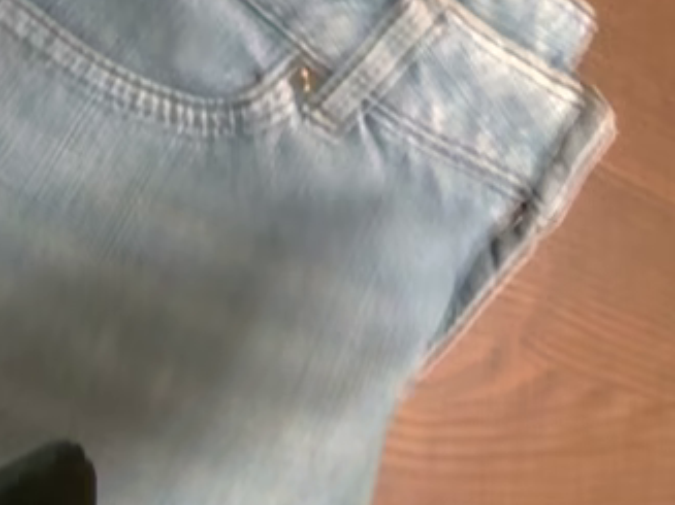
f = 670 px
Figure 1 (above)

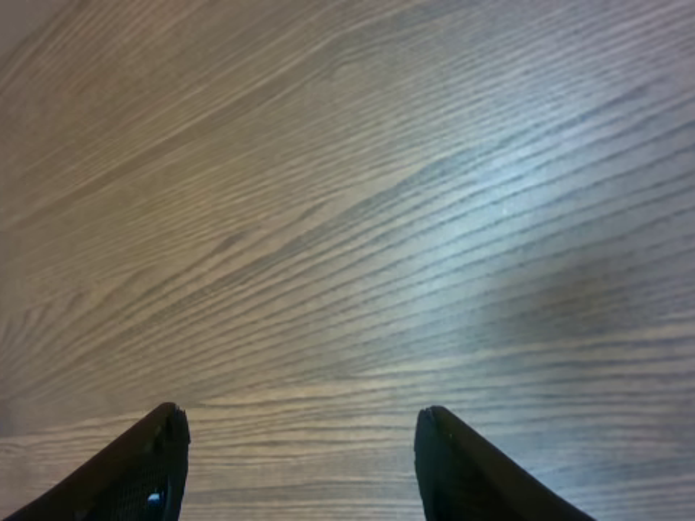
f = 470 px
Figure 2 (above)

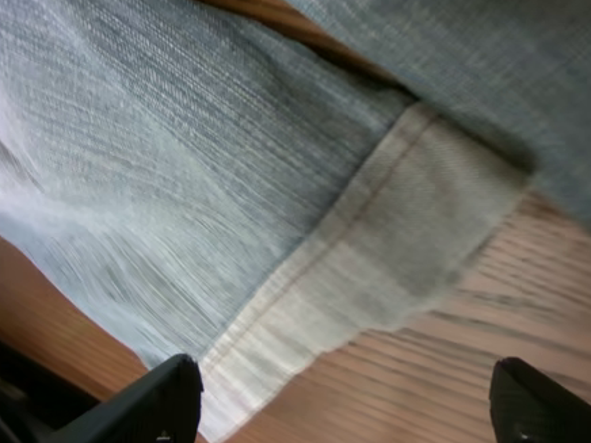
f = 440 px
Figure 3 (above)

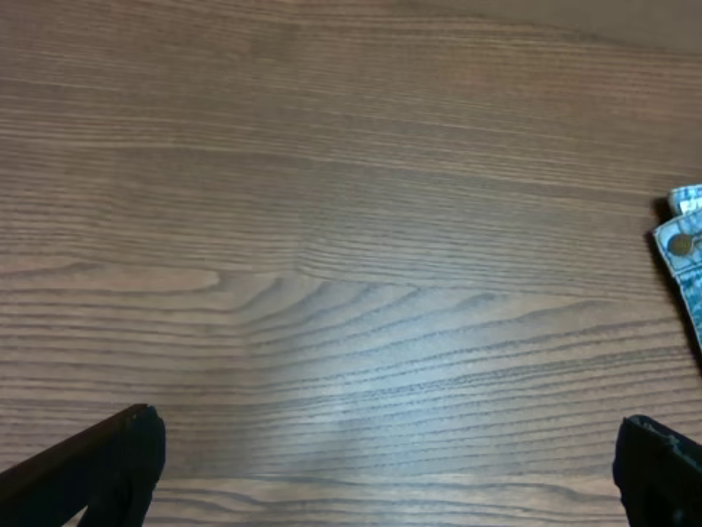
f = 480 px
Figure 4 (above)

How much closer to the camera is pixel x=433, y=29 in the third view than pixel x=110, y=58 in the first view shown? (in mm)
118 millimeters
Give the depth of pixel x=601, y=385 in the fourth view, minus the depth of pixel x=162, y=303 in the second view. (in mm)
-65 millimeters
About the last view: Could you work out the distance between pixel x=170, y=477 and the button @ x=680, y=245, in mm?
386 millimeters
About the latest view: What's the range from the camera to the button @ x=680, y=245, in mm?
342 millimeters
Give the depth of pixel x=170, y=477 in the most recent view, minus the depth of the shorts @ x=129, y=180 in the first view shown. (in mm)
50 millimeters
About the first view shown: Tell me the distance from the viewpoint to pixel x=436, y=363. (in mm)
263 millimeters
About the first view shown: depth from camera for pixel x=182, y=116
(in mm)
228 millimeters
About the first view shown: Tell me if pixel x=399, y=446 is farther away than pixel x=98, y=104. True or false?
True
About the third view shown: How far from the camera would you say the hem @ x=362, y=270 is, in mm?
145 millimeters
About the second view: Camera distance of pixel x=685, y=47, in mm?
255 millimeters
